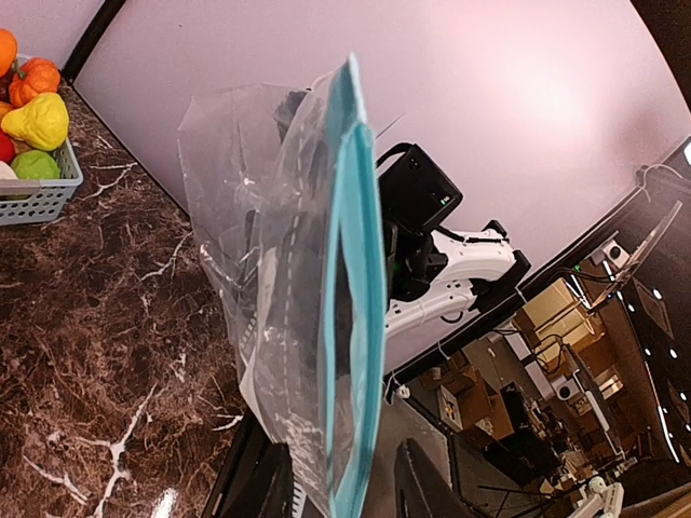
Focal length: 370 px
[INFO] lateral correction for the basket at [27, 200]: left
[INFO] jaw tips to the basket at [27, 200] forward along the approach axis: 0.247 meters
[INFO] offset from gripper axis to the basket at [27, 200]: 0.351 meters left; 0.023 meters up
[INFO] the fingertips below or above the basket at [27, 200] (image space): below
